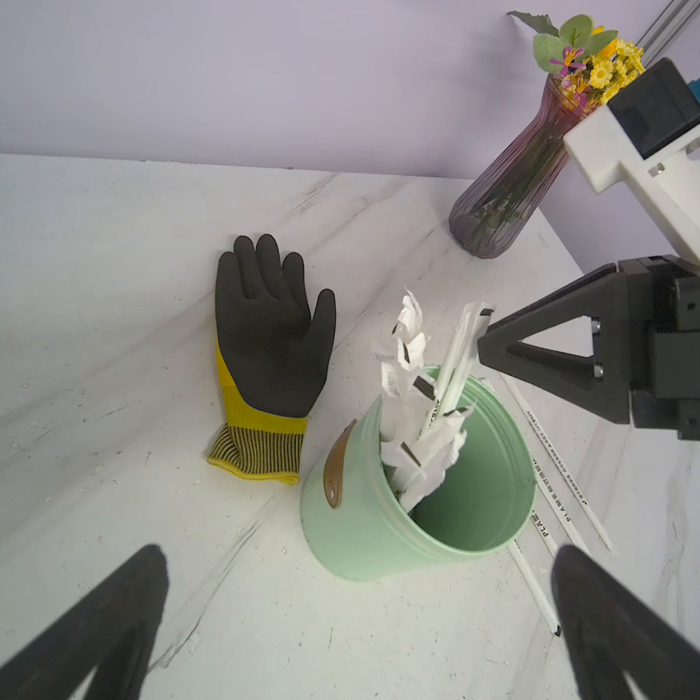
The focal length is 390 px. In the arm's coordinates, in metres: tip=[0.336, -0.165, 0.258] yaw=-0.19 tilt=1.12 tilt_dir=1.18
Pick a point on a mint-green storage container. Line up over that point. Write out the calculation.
Mint-green storage container: pixel (364, 538)
Spot straight below the gripper: (238, 617)
Offset right in the picture ≈ 0.055 m
Offset up in the picture ≈ 0.034 m
Picture right, in the arm's axes = (cos(yaw), sin(yaw)) = (cos(-0.19), sin(-0.19)) = (0.982, -0.189)
Picture up, in the arm's axes = (-sin(yaw), cos(yaw)) = (0.189, 0.982)
Move = offset right * picture right + offset up * picture up = 0.055 * (0.982, -0.189) + 0.034 * (0.189, 0.982) = (0.060, 0.023) m
Target = tip + move = (0.336, -0.165) + (0.060, 0.023) = (0.396, -0.142) m
Length of the move = sqrt(0.060^2 + 0.023^2) = 0.064 m
Lined up before moving (within 0.02 m)? 0.064 >= 0.02, so no
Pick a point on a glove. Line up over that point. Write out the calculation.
Glove: pixel (275, 343)
Spot straight below the gripper: (238, 617)
Offset right in the picture ≈ -0.005 m (measured parallel to the ground, though from here the point appears right of the landing spot)
Offset up in the picture ≈ 0.203 m
Picture right, in the arm's axes = (cos(yaw), sin(yaw)) = (cos(-0.19), sin(-0.19)) = (0.982, -0.189)
Picture up, in the arm's axes = (-sin(yaw), cos(yaw)) = (0.189, 0.982)
Move = offset right * picture right + offset up * picture up = -0.005 * (0.982, -0.189) + 0.203 * (0.189, 0.982) = (0.033, 0.200) m
Target = tip + move = (0.336, -0.165) + (0.033, 0.200) = (0.369, 0.035) m
Length of the move = sqrt(0.033^2 + 0.200^2) = 0.203 m
Lined up before moving (within 0.02 m)? 0.203 >= 0.02, so no
